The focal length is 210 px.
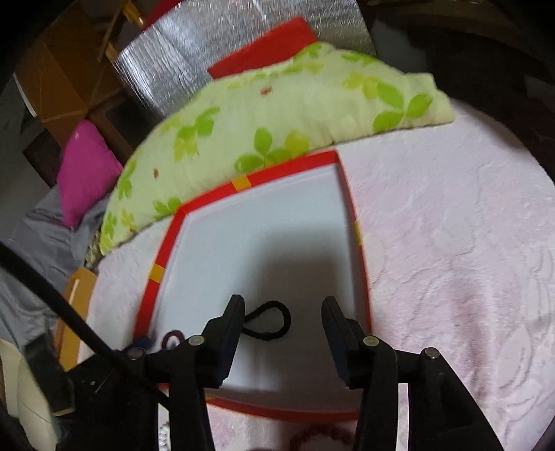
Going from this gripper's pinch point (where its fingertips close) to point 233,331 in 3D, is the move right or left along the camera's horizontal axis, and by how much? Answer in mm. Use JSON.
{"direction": "left", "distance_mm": 23}

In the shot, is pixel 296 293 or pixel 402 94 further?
pixel 402 94

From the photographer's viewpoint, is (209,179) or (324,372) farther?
(209,179)

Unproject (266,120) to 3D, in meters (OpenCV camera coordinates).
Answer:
(-0.021, -0.181, 0.274)

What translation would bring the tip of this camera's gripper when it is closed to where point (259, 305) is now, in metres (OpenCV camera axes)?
(-0.021, 0.020, 0.062)

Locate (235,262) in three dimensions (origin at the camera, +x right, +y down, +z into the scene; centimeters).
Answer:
(-5.1, 2.0, 23.4)

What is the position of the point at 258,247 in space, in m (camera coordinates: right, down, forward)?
(-0.024, 0.004, 0.232)

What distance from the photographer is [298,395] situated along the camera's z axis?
0.440 ft

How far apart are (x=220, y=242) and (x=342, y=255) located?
0.508 ft

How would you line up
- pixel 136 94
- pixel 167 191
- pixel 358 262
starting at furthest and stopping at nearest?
pixel 136 94 → pixel 167 191 → pixel 358 262

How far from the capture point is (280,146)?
0.290 m

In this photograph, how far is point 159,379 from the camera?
6.2 cm

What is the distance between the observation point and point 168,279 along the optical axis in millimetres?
275

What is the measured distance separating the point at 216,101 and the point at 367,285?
42.8 centimetres

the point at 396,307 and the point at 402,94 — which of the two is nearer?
the point at 396,307

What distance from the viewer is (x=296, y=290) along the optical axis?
7.31 inches

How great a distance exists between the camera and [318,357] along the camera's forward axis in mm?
146

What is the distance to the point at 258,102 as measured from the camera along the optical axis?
10.65 inches

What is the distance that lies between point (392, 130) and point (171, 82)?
2.956 ft

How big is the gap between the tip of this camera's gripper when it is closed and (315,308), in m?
0.052

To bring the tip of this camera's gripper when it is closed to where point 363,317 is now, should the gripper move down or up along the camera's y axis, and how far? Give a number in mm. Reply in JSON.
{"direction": "down", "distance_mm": 20}

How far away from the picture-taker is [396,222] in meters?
0.188

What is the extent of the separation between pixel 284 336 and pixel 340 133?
0.897 feet

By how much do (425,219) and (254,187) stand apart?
22.4 centimetres

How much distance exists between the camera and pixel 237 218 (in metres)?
0.275

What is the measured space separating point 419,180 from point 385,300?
149 mm

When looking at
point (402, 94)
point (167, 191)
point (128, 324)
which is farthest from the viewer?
point (167, 191)
